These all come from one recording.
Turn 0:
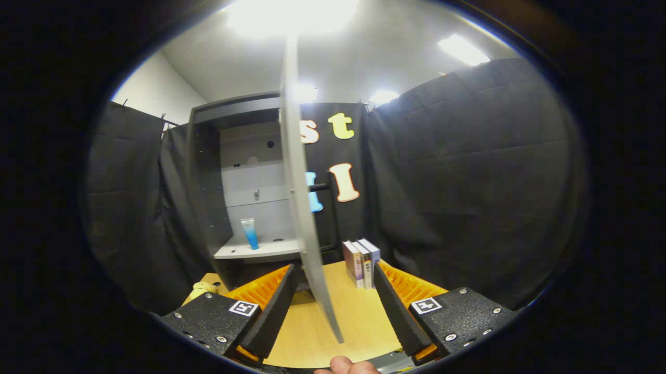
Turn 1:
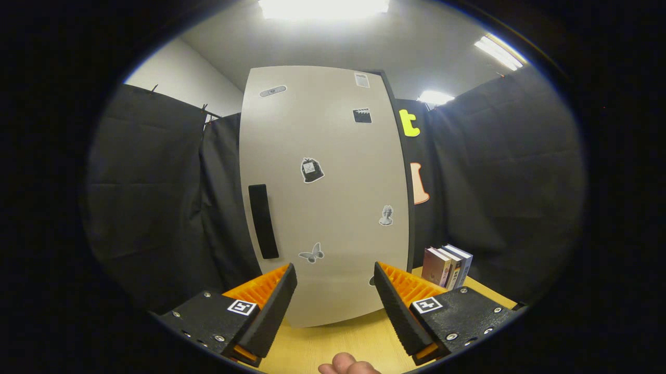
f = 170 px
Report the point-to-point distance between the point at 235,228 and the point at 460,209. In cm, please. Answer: Best guess: 142.5cm.
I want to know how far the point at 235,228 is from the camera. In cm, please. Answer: 83.8cm.
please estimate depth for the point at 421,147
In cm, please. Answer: 108.2cm from the camera.
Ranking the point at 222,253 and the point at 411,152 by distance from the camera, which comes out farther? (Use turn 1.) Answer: The point at 411,152 is more distant.
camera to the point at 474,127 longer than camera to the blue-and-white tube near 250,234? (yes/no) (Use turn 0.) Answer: Yes
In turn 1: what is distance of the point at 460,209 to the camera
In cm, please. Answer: The point at 460,209 sits about 94.4cm away.
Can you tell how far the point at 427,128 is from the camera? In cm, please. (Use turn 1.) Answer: 111.5cm.
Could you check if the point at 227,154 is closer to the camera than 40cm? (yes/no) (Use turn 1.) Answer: No
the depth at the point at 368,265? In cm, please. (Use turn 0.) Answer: The depth is 63.7cm.
